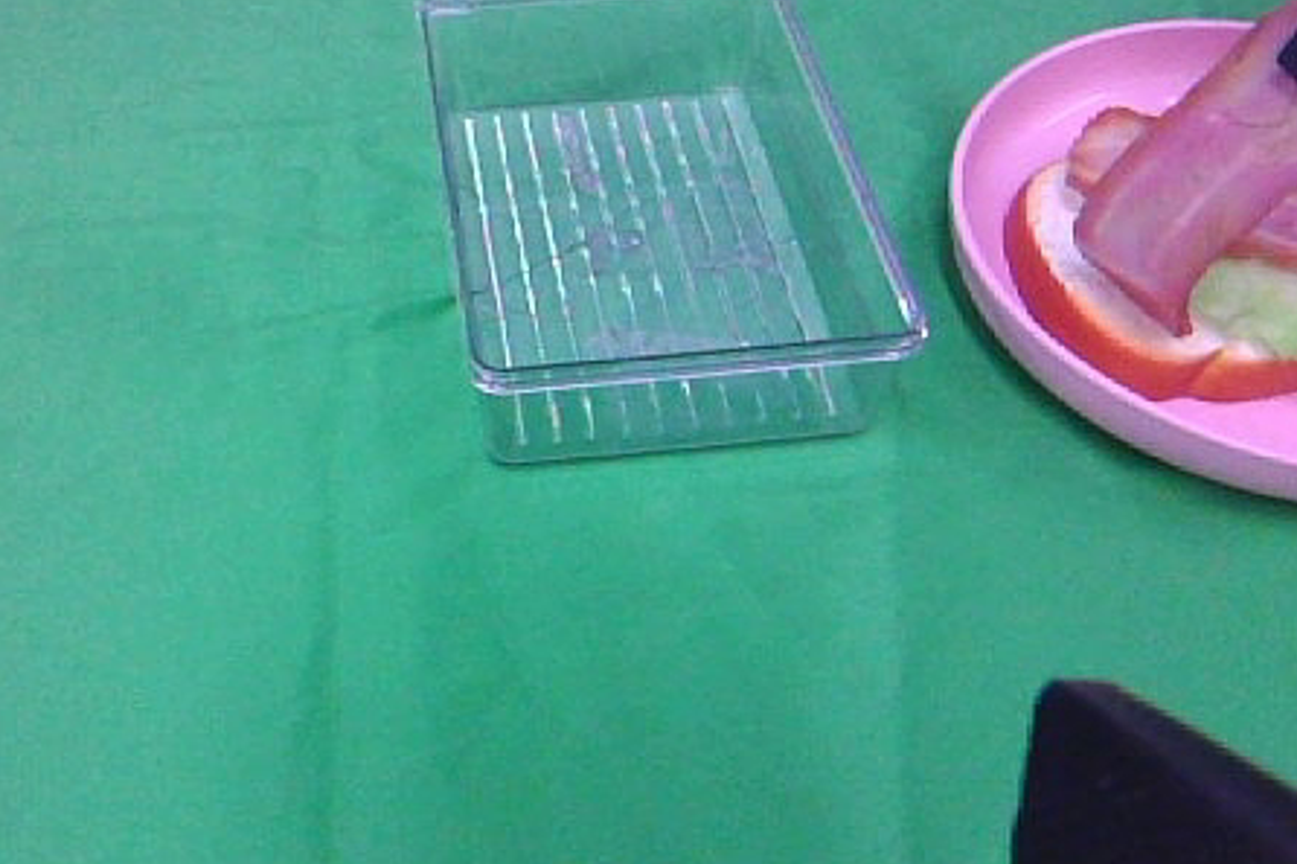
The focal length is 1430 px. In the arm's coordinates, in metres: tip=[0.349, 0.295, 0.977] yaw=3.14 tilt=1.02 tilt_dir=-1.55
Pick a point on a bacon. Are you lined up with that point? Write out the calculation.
Bacon: pixel (1246, 141)
Where the gripper would land if lowered straight down: below the image
Error right in the image ≈ 0.226 m
Error up in the image ≈ 0.265 m
Image right, in the arm's axes = (cos(yaw), sin(yaw)) = (cos(3.14), sin(3.14)) = (-1.000, 0.002)
Image up, in the arm's axes = (-sin(yaw), cos(yaw)) = (-0.002, -1.000)
Move = error right × image right + error up × image up = 0.226 × (-1.000, 0.002) + 0.265 × (-0.002, -1.000) = (-0.227, -0.265) m
Target = tip + move = (0.349, 0.295) + (-0.227, -0.265) = (0.122, 0.030) m
Distance to move = √((-0.227)² + (-0.265)²) = 0.349 m
Lined up (within 0.02 m)? 0.349 ≥ 0.02, so no
